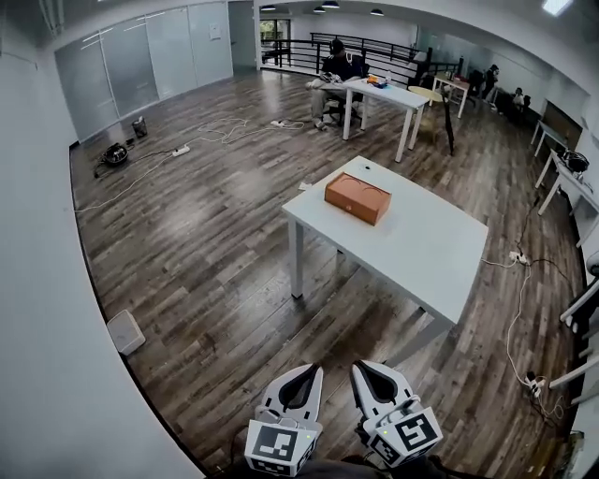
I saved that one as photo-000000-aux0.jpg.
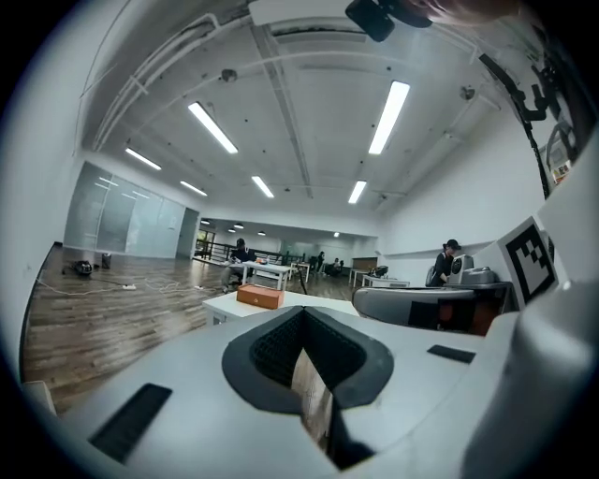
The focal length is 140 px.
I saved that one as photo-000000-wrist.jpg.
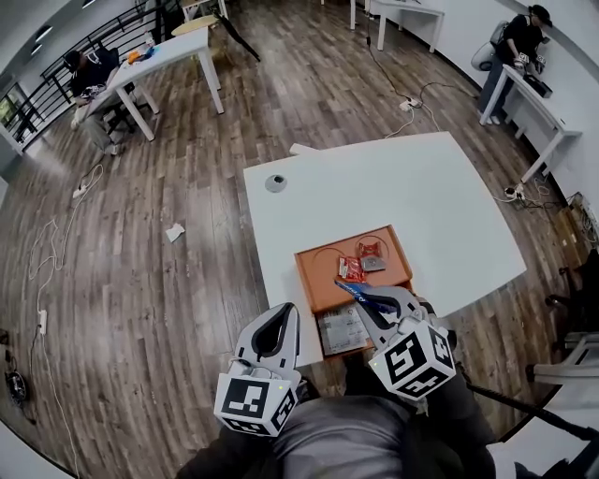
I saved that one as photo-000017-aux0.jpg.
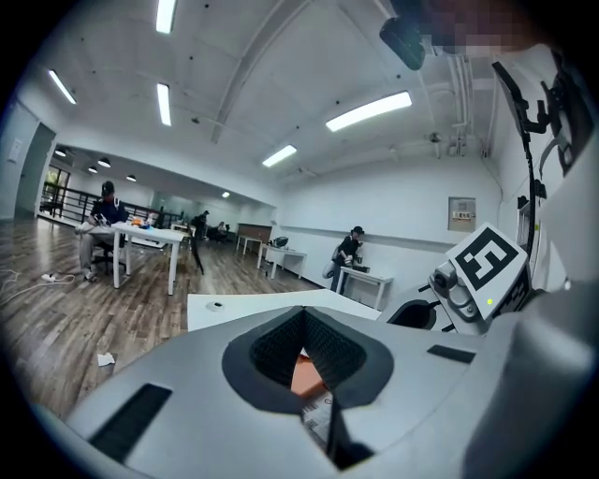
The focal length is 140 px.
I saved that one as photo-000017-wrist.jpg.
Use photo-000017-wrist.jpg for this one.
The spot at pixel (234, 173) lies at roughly three hundred eighty-seven centimetres from the camera.
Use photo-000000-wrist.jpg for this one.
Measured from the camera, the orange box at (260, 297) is seventy-one centimetres away.
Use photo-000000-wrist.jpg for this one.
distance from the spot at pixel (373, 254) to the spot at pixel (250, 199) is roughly five hundred fifty-eight centimetres
